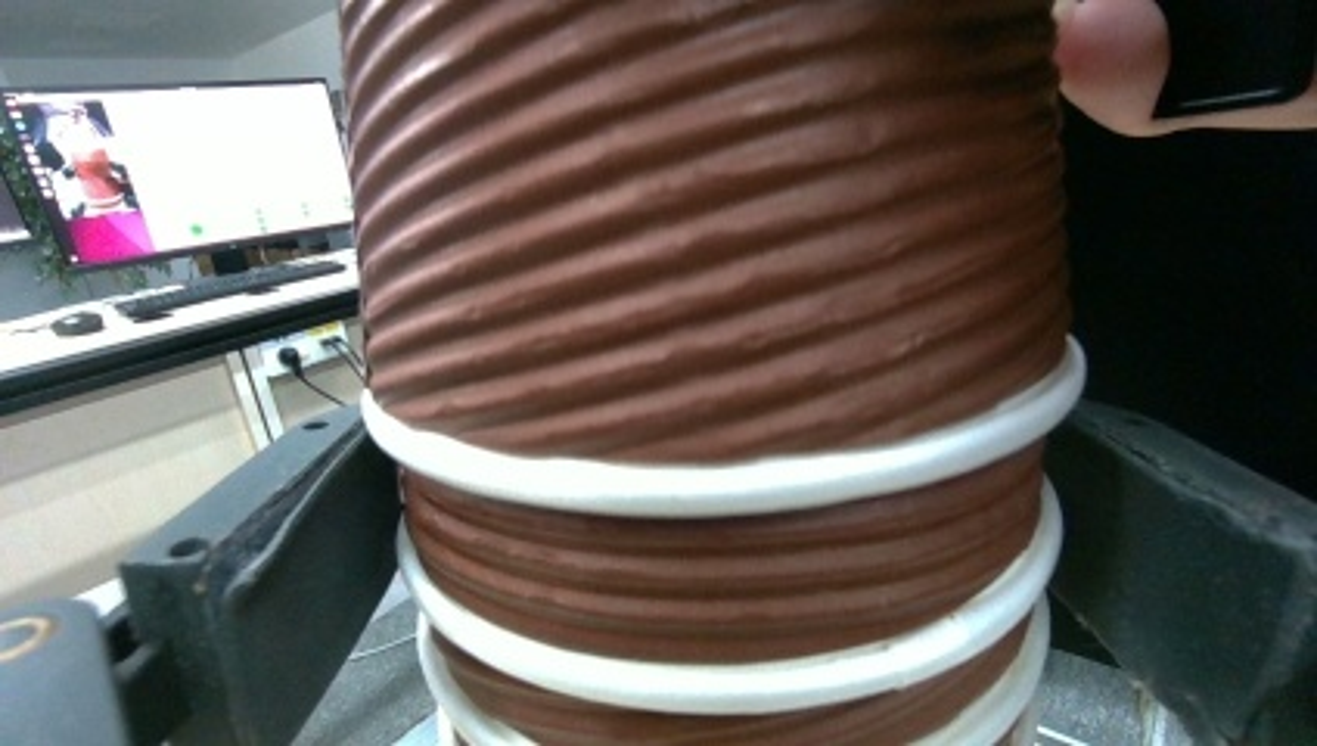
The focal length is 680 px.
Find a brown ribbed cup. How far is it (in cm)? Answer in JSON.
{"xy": [709, 240], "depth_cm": 4.6}
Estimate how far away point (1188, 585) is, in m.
0.068
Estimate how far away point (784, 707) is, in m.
0.052
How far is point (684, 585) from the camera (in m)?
0.051
